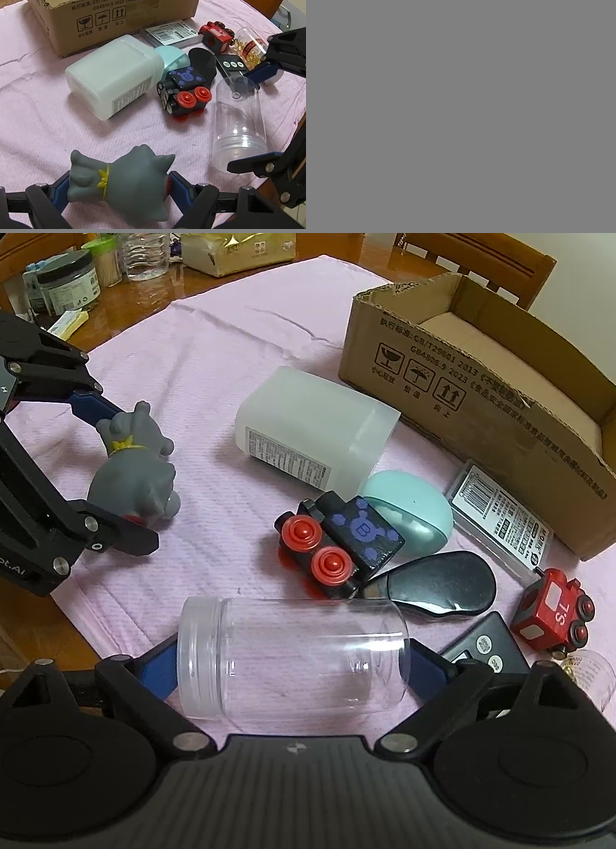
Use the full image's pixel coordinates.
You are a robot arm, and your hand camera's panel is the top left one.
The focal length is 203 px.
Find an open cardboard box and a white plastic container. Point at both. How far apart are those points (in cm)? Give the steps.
Open cardboard box: pixel (114, 12), depth ~ 22.2 cm
White plastic container: pixel (114, 77), depth ~ 17.5 cm
Offset across the image ~ 9.8 cm
Depth offset = 22.2 - 17.5 = 4.7 cm
Straight-line distance = sqrt(offset across the image**2 + depth offset**2) = sqrt(9.8**2 + 4.7**2) = 10.9 cm
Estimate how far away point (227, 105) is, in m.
0.172
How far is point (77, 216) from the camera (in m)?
0.150
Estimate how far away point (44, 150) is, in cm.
17.8
